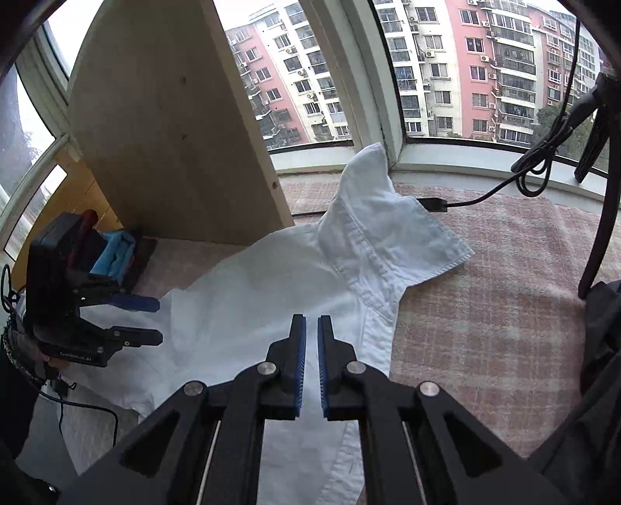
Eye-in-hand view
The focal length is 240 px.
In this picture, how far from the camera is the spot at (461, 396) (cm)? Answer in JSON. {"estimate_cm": 13.0}
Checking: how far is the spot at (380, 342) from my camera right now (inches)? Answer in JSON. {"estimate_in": 6.9}
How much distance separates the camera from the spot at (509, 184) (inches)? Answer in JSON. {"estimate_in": 8.2}
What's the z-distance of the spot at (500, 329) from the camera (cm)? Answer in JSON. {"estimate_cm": 14.3}
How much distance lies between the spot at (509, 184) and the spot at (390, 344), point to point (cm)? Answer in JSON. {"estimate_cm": 24.5}
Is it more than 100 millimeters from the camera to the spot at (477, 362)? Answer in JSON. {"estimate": true}
